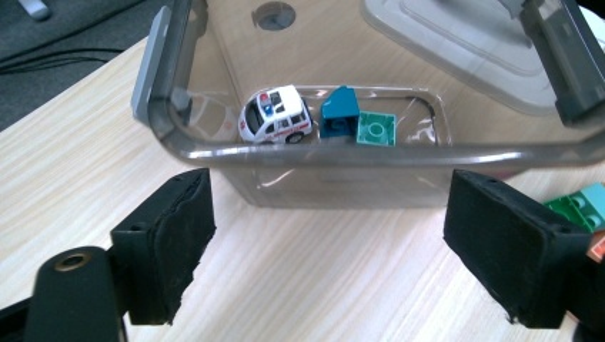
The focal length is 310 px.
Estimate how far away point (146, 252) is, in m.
0.065
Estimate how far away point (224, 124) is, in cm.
25.2
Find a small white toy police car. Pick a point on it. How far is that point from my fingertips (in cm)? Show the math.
Where the fingertips would meet: pixel (328, 191), depth: about 11.4 cm
Small white toy police car: pixel (274, 117), depth: about 25.3 cm
Ahead = object depth - fingertip depth = 25.3 - 11.4 = 13.9 cm
Right of the fingertips: about -3.2 cm
Down from the fingertips: about -5.1 cm
Distance = sqrt(ahead^2 + right^2 + down^2) = sqrt(13.9^2 + (-3.2)^2 + (-5.1)^2) = 15.1 cm
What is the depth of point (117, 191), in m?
0.271
